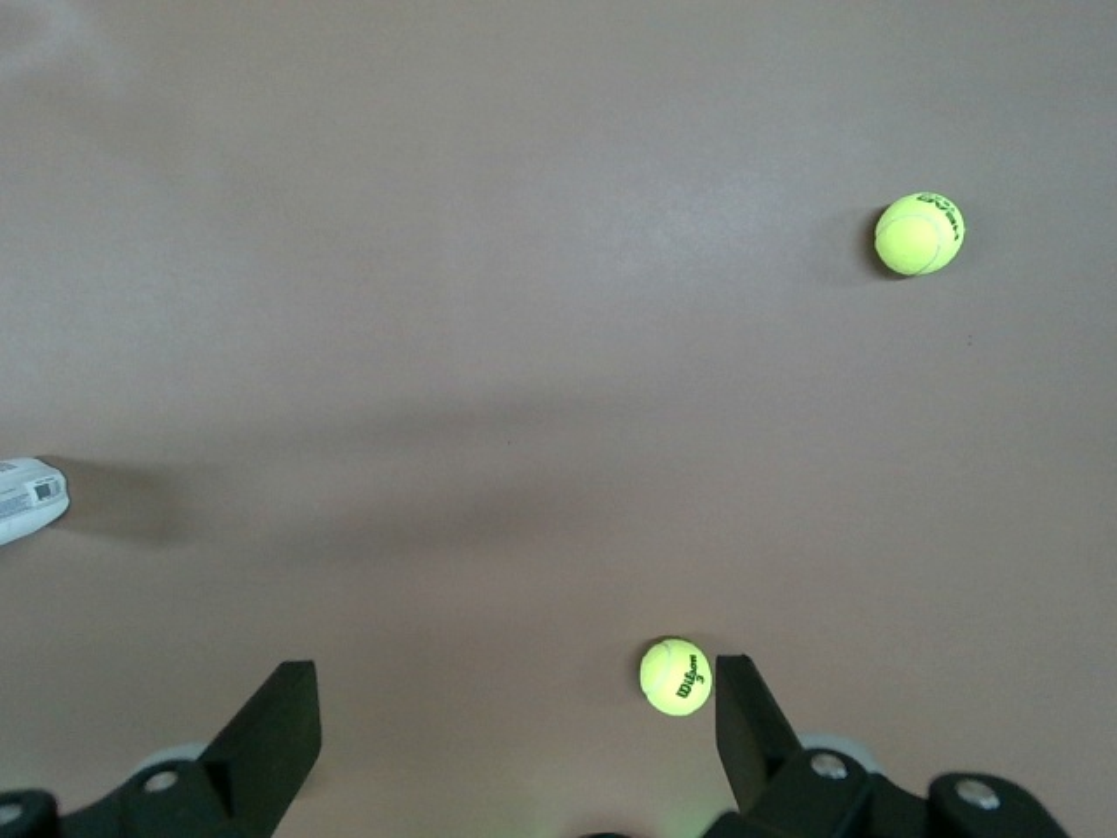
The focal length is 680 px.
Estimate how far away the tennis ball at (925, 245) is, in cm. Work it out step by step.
Physical size ≈ 6.5 cm
Opposite edges: (902, 200), (938, 270)
Apparent size = √((938 - 902)² + (270 - 200)²) = 79 px
Depth = focal length · physical size / apparent size = 680 · 6.5 / 79 = 55.9 cm
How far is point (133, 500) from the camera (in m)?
0.676
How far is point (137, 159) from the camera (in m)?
0.612
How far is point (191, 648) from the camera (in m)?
0.704
